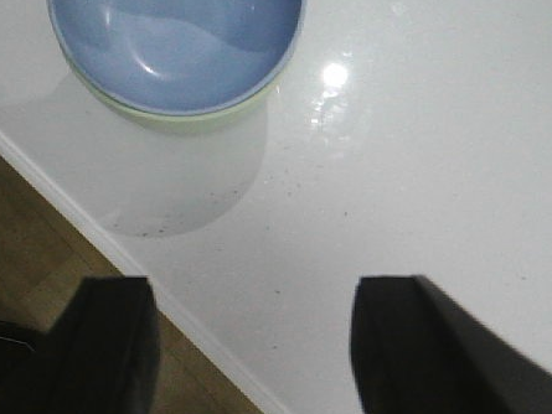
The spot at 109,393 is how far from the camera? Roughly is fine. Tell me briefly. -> From where the picture was taken, the spot at 109,393 is about 8 cm away.
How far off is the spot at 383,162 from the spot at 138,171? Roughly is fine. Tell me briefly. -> The spot at 138,171 and the spot at 383,162 are 15 cm apart.
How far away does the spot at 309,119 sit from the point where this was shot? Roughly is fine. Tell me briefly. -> From where the picture was taken, the spot at 309,119 is about 38 cm away.
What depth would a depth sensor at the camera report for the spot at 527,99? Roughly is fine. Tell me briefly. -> Measured from the camera, the spot at 527,99 is 40 cm away.
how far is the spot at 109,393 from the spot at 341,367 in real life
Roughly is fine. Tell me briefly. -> The 3D distance between the spot at 341,367 and the spot at 109,393 comes to 27 cm.
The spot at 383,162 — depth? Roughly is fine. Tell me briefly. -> Relative to the camera, the spot at 383,162 sits at a depth of 37 cm.
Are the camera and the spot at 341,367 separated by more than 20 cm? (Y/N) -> Y
